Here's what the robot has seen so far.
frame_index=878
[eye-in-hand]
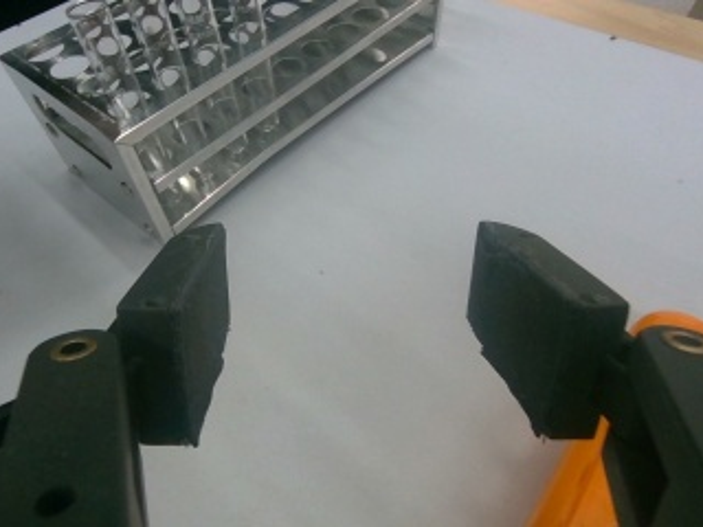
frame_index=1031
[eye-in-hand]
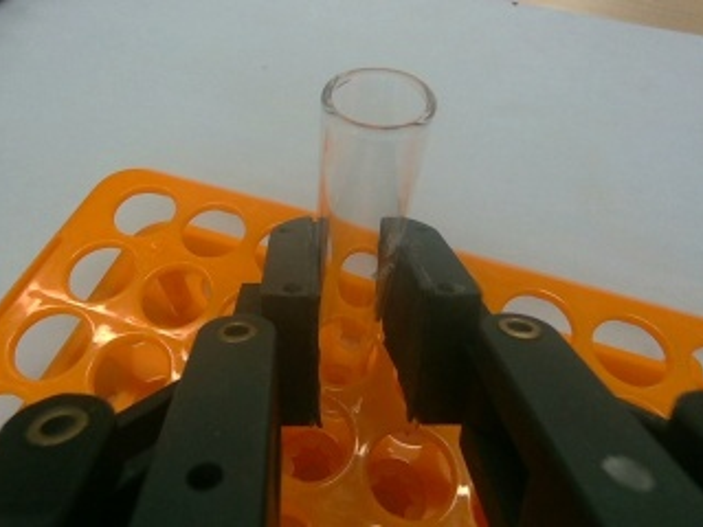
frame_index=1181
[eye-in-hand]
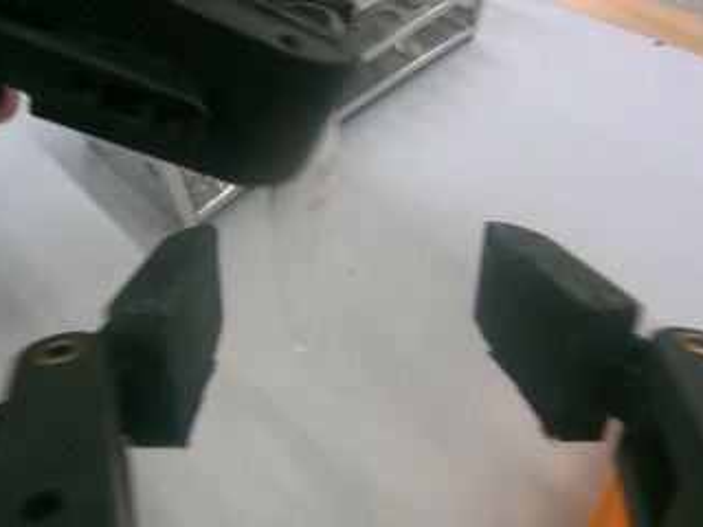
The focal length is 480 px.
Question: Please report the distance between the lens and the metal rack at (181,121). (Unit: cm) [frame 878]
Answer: The image puts the metal rack at (181,121) at a depth of 21.0 centimetres.

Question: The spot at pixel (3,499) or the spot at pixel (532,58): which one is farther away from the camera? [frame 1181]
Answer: Of the spot at pixel (3,499) and the spot at pixel (532,58), the one with the larger depth is the spot at pixel (532,58).

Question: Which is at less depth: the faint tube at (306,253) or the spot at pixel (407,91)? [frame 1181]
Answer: Looking at the faint tube at (306,253) and the spot at pixel (407,91), what sits nearer the lens is the faint tube at (306,253).

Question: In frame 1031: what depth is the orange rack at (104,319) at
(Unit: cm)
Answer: The estimated depth of the orange rack at (104,319) from the camera is 11.5 centimetres.

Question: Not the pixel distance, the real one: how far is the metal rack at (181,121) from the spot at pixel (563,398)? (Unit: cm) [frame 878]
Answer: The actual distance between the metal rack at (181,121) and the spot at pixel (563,398) is close to 19.1 centimetres.

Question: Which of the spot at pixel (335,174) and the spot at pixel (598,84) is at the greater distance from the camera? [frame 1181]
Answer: Comparing the spot at pixel (335,174) with the spot at pixel (598,84), the object at greater depth is the spot at pixel (598,84).

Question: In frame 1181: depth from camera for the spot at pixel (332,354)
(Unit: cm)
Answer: The distance from the camera to the spot at pixel (332,354) is 19.8 centimetres.

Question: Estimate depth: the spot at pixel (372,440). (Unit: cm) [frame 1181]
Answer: The camera sees the spot at pixel (372,440) at a depth of 17.9 centimetres.

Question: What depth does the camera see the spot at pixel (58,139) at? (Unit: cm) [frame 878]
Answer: Relative to the camera, the spot at pixel (58,139) sits at a depth of 24.6 centimetres.

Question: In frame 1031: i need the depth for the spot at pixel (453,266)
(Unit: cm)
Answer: The z-distance from the camera to the spot at pixel (453,266) is 8.5 centimetres.

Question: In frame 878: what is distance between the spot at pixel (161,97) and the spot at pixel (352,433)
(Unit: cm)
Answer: The 3D distance between the spot at pixel (161,97) and the spot at pixel (352,433) comes to 16.0 centimetres.

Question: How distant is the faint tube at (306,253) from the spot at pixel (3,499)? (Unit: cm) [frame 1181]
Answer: The Euclidean distance from the spot at pixel (3,499) to the faint tube at (306,253) measures 18.3 centimetres.

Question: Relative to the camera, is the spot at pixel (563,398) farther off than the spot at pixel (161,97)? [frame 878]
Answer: No.

